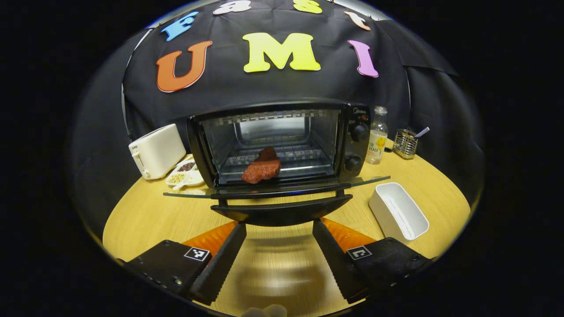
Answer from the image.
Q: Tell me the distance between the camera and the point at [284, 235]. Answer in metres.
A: 0.191
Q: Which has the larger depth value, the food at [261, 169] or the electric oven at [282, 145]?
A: electric oven
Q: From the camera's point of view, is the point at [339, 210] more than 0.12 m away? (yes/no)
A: Yes.
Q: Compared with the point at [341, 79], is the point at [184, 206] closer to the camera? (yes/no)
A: Yes.
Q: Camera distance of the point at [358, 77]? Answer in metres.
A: 0.485
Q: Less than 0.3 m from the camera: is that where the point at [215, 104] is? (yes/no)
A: No.
